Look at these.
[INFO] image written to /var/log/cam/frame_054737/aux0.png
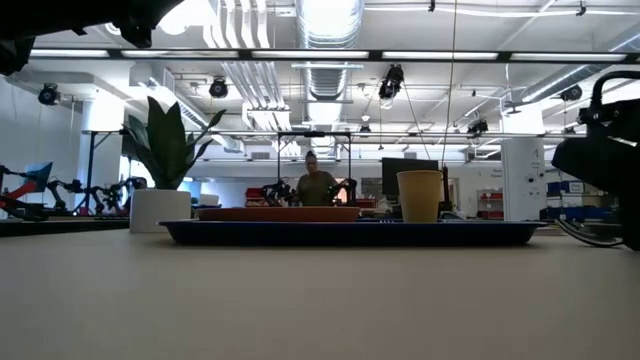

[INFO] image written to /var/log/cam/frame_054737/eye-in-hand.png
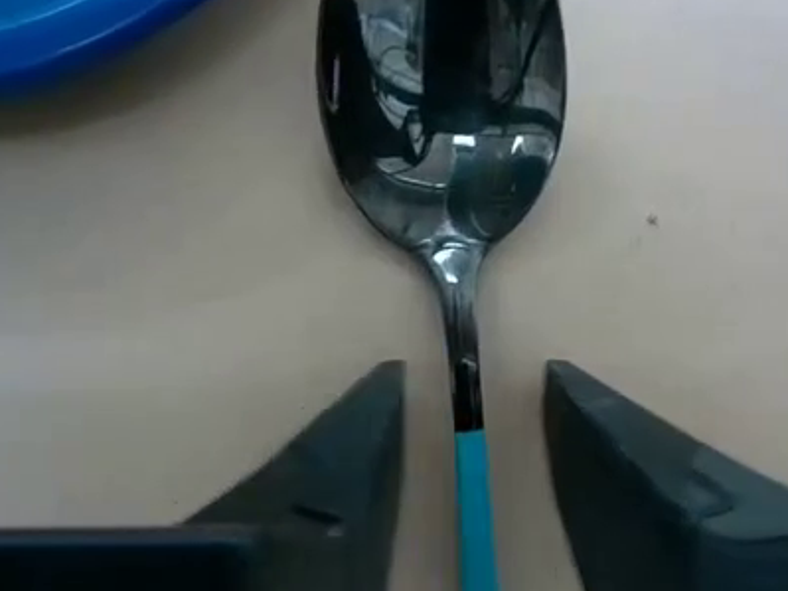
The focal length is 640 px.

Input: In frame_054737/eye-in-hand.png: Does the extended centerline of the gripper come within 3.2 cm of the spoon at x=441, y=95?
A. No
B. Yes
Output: A. No
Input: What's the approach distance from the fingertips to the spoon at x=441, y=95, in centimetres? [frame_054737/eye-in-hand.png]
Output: 1.7 cm
